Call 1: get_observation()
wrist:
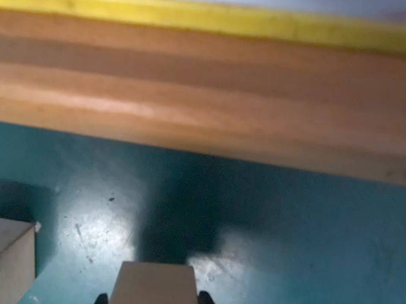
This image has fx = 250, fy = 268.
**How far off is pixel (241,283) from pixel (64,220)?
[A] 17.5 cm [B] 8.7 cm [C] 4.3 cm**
B

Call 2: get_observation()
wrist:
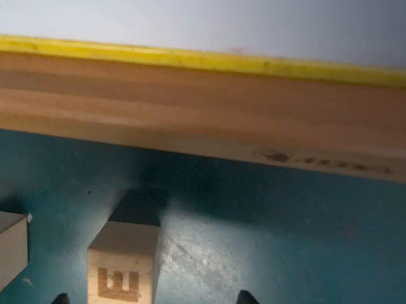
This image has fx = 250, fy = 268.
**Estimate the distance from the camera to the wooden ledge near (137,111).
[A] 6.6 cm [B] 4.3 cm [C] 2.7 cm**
A

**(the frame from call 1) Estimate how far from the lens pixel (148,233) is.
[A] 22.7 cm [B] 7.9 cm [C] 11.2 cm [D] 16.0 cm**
C

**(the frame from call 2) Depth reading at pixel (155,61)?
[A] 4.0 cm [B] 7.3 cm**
B

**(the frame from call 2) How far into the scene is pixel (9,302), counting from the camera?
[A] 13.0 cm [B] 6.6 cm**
A

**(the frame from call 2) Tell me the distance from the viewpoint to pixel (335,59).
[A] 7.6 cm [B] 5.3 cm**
A

